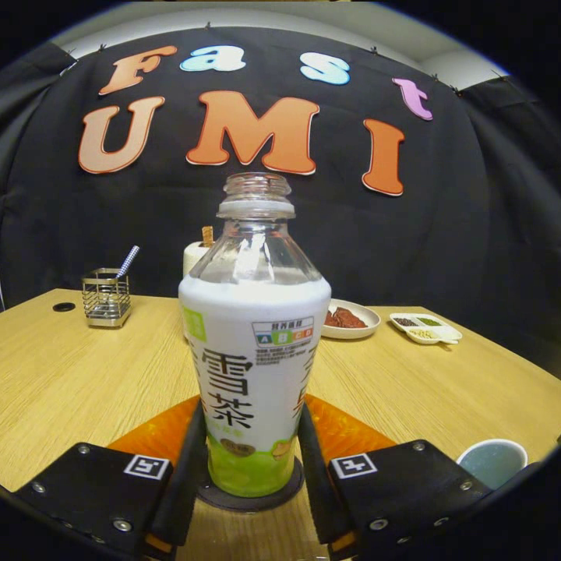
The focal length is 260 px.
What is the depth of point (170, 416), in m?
0.111
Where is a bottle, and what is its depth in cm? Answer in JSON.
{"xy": [252, 366], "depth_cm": 8.3}
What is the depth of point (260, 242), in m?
0.088
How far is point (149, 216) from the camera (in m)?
0.625
